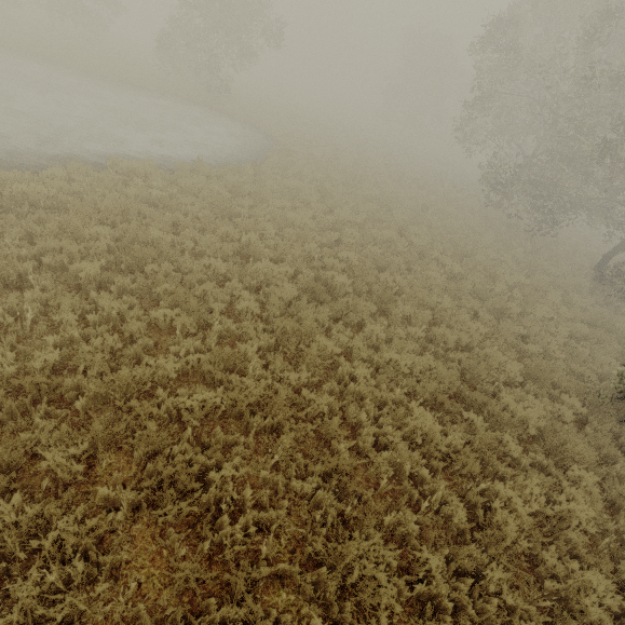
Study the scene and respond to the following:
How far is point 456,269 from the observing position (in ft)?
41.2

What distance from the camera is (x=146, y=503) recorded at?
4.37 m

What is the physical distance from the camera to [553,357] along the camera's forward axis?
10.4m

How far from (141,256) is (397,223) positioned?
1094 centimetres

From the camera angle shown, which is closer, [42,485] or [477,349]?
[42,485]

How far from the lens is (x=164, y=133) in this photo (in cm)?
1704

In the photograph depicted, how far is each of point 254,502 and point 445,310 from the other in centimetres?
802

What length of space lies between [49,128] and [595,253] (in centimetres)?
2992

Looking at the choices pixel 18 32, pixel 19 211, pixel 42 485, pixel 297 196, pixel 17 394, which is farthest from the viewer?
pixel 18 32

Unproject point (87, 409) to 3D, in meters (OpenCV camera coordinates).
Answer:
(-3.18, 1.37, 4.97)

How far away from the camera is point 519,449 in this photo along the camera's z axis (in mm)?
6446

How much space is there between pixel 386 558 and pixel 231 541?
1911 mm

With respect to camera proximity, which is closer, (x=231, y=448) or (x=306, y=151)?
(x=231, y=448)

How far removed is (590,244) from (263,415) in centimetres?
2994

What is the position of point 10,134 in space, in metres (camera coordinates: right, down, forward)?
(-10.22, -6.05, 11.53)

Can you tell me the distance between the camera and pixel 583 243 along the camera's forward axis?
80.7ft

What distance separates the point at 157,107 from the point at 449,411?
23313 millimetres

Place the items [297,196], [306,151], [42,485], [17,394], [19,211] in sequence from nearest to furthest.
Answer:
[42,485]
[17,394]
[19,211]
[297,196]
[306,151]

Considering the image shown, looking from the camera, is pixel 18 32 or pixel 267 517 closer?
pixel 267 517

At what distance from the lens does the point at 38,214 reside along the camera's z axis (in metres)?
7.46

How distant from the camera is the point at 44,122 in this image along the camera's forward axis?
527 inches

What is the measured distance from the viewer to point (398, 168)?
996 inches

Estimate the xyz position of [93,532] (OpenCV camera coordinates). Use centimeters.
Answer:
(-232, 232, 376)
